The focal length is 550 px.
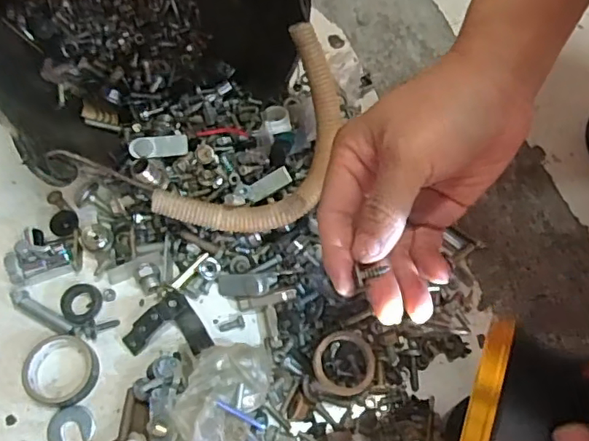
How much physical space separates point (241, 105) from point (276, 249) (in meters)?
0.147

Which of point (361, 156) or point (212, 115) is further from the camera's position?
point (212, 115)

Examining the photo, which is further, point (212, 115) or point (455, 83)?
point (212, 115)

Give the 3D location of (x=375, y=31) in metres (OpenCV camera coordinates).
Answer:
(0.091, -0.212, 0.615)

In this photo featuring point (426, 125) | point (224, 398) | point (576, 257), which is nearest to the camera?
point (426, 125)

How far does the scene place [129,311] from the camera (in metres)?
0.463

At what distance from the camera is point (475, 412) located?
0.789 feet

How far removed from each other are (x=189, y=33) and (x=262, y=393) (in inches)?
13.95

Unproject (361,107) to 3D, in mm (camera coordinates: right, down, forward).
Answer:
(69, -117, 563)

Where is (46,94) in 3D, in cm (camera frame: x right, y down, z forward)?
(-21.8, -11.1, 48.1)

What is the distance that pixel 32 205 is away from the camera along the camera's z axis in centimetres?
51.1

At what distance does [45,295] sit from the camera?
467 millimetres

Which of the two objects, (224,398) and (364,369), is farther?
(364,369)

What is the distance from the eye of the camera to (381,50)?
1.972ft

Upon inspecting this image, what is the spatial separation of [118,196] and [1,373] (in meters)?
0.173

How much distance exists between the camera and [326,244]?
0.968ft

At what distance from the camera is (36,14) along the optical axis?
515mm

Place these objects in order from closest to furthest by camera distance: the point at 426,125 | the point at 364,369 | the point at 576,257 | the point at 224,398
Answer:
the point at 426,125
the point at 224,398
the point at 364,369
the point at 576,257

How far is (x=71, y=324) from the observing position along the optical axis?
0.449 metres

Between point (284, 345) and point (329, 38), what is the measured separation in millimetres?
350

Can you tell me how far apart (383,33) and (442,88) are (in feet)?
1.229

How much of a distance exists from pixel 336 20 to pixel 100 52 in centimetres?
25.8

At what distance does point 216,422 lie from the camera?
37.4 centimetres
